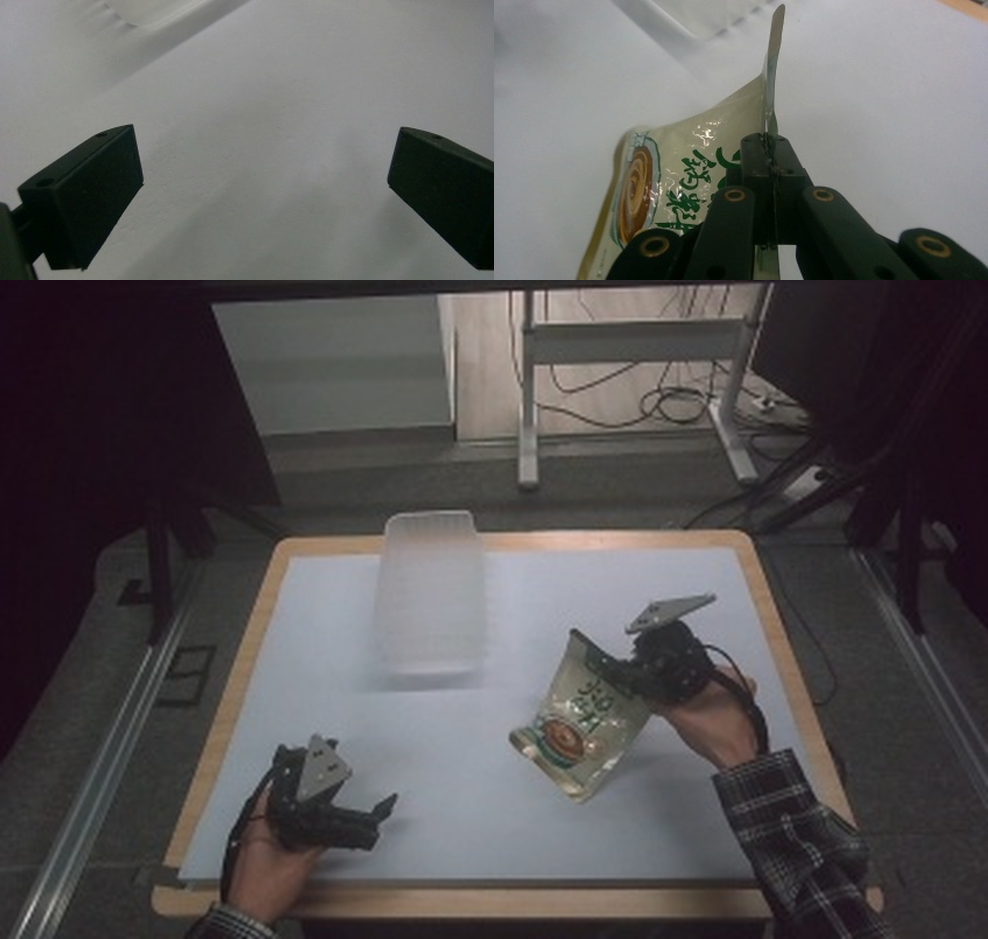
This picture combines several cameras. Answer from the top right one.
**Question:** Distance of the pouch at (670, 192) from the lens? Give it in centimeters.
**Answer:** 18.4 centimeters

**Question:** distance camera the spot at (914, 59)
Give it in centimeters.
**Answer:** 23.5 centimeters

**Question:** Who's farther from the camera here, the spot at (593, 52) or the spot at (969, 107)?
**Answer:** The spot at (593, 52)

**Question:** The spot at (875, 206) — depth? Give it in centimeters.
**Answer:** 17.6 centimeters

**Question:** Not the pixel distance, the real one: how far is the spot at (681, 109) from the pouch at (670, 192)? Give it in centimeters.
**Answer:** 7.5 centimeters

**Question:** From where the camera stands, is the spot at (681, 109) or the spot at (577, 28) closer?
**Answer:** The spot at (681, 109)

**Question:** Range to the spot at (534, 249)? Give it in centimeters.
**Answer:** 17.4 centimeters

